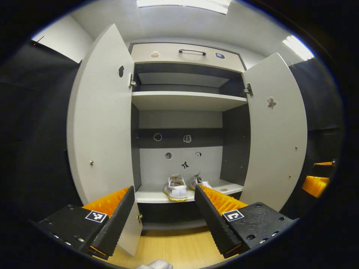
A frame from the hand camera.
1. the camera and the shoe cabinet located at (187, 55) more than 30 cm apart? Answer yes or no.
Yes.
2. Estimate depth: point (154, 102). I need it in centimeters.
46.0 cm.
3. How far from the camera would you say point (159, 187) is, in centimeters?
53.3 cm.
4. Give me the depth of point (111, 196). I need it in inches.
4.0 in.
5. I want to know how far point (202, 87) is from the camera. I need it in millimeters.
621 mm.
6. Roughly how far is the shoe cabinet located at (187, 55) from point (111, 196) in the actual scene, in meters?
0.500 m.
